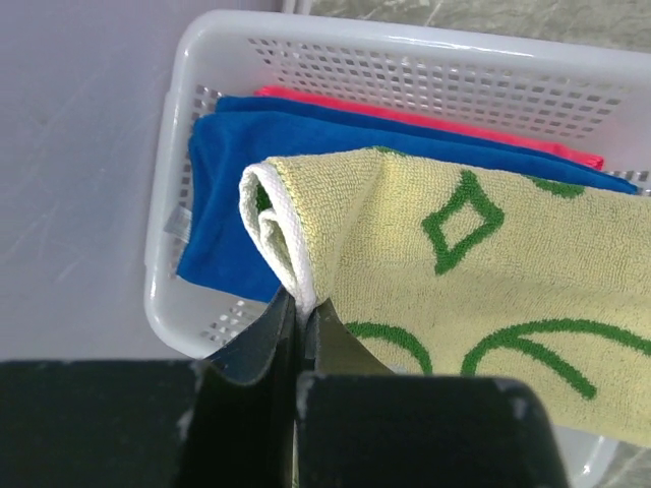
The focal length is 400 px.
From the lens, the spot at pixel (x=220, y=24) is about 28 centimeters away.
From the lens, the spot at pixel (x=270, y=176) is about 12 centimeters away.
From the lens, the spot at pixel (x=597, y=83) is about 22 centimeters away.
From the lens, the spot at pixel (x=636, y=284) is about 17 centimeters away.
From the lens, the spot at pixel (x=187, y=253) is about 32 centimeters away.
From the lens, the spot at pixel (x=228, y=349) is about 9 centimeters away.
